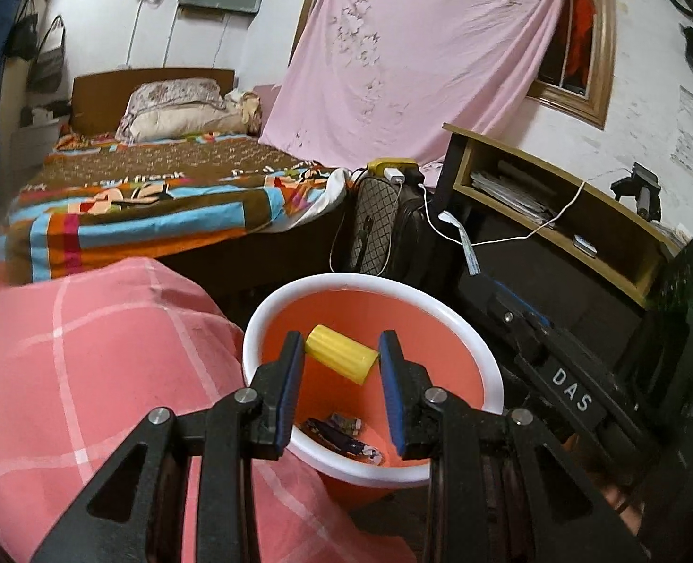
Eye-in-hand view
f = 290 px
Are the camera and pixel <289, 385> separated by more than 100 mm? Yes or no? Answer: no
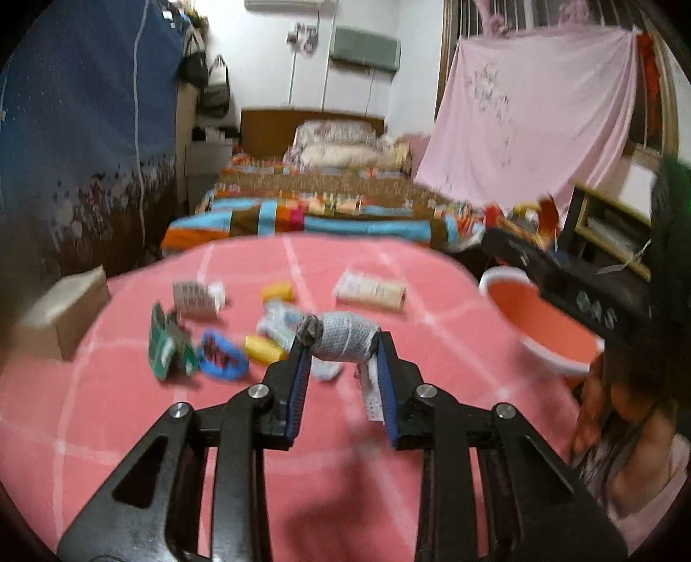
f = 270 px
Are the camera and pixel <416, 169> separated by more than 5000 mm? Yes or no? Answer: no
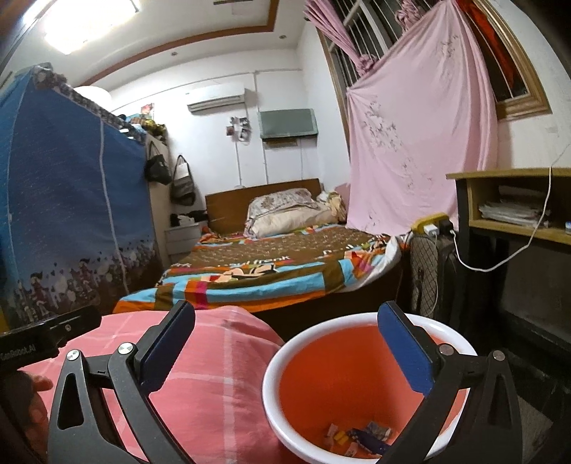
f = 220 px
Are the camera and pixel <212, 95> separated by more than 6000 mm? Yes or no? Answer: no
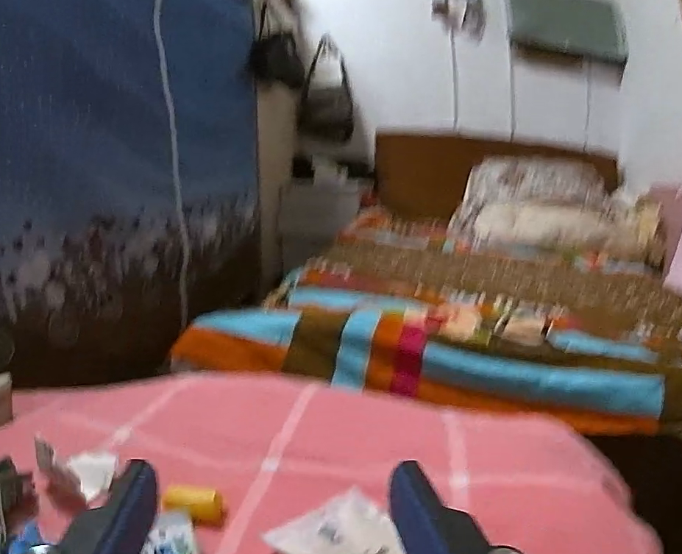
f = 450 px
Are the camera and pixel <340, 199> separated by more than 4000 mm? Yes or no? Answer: no
